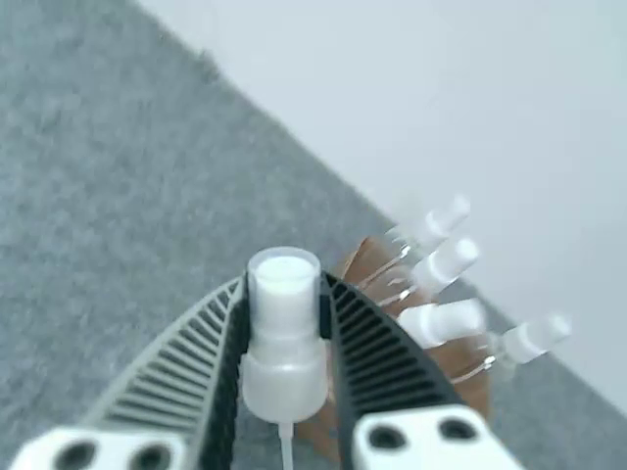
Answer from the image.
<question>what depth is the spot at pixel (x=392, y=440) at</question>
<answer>3.0 in</answer>
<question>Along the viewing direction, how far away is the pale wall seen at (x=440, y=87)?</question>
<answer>16.1 in</answer>
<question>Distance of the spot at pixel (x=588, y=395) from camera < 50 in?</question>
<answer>yes</answer>
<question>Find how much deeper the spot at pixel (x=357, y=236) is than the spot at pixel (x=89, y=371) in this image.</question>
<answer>8.1 in</answer>
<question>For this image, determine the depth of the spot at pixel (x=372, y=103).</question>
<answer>17.2 in</answer>
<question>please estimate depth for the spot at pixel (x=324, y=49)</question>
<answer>16.7 in</answer>
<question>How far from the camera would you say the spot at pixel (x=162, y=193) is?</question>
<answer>13.4 in</answer>
